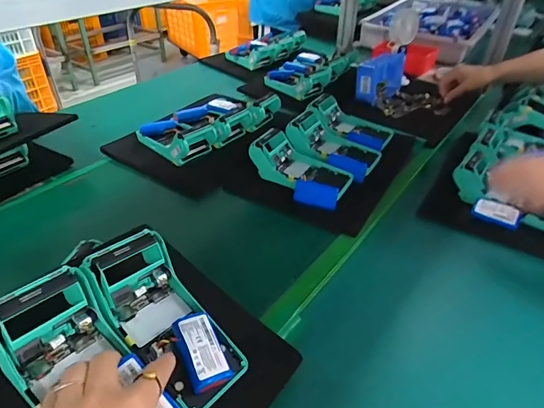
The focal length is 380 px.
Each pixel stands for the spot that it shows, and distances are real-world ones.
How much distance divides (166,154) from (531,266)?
61.2cm

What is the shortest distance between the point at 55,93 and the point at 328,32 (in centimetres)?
147.1

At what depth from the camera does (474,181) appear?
62.4 centimetres

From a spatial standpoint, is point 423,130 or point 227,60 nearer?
point 423,130

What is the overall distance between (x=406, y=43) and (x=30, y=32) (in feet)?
5.520

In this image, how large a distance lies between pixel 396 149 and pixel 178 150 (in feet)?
1.347

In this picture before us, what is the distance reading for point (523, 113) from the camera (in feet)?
2.647

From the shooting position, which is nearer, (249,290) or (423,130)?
(249,290)

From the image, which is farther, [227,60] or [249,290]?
[227,60]

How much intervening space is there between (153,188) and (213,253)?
0.541 ft

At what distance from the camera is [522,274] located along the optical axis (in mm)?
547

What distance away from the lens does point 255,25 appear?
5.405 ft

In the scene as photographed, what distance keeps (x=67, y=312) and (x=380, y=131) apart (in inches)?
25.65

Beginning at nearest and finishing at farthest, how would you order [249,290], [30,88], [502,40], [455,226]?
1. [249,290]
2. [455,226]
3. [502,40]
4. [30,88]

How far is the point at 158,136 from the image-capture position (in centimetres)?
73.3

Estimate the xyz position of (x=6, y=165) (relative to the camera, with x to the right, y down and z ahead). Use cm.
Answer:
(-47.1, -6.8, 68.2)

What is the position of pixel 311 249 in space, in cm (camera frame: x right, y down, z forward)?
(5.9, 6.8, 57.5)

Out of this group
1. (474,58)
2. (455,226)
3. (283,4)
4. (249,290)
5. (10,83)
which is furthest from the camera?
(283,4)

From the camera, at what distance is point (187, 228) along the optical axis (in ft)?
2.036

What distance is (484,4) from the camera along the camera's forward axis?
135.8 centimetres

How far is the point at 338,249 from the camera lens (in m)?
0.552

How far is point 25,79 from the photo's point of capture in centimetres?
185.5

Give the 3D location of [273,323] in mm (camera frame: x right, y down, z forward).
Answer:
(2, 144, 465)
